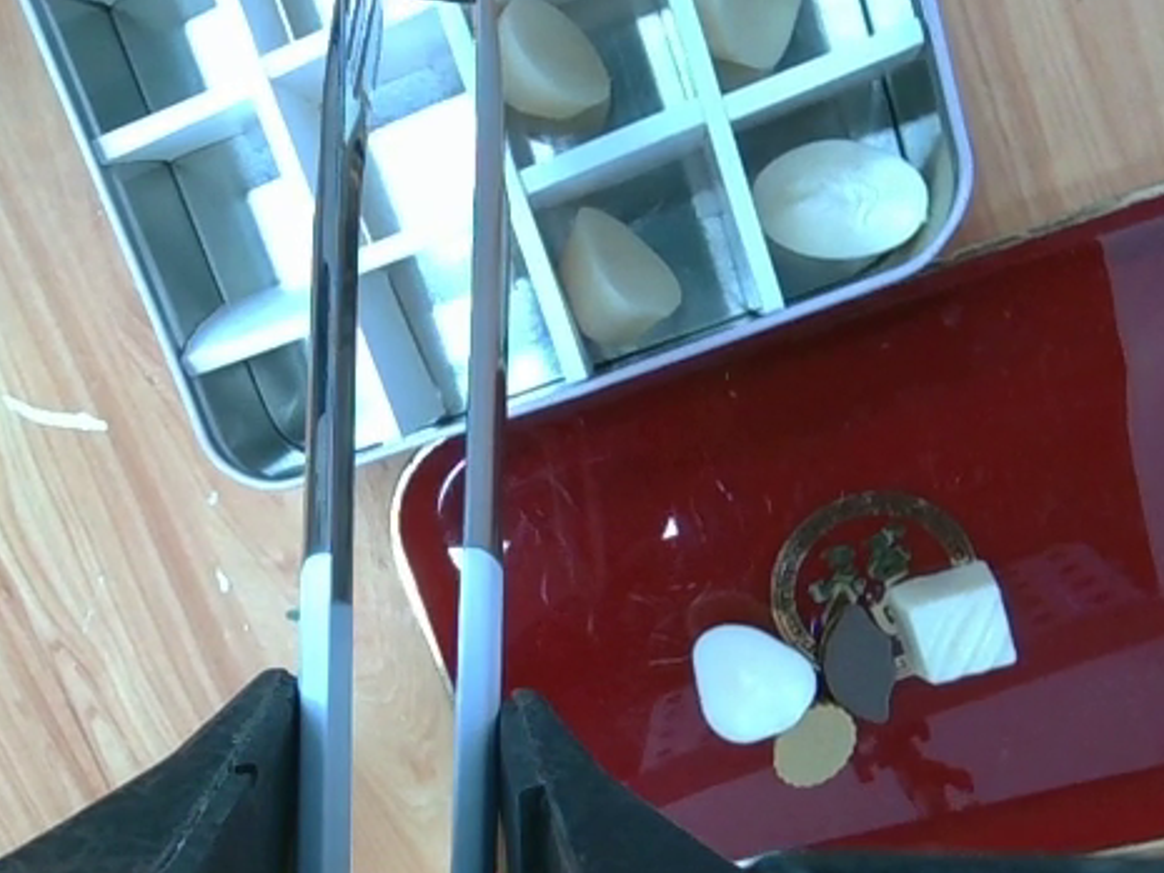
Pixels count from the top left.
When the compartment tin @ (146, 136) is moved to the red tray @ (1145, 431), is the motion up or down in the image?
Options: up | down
down
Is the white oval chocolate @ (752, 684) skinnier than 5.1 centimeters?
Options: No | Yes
Yes
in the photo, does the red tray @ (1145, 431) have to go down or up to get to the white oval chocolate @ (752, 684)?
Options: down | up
down
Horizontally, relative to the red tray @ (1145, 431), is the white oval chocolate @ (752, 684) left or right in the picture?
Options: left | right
left
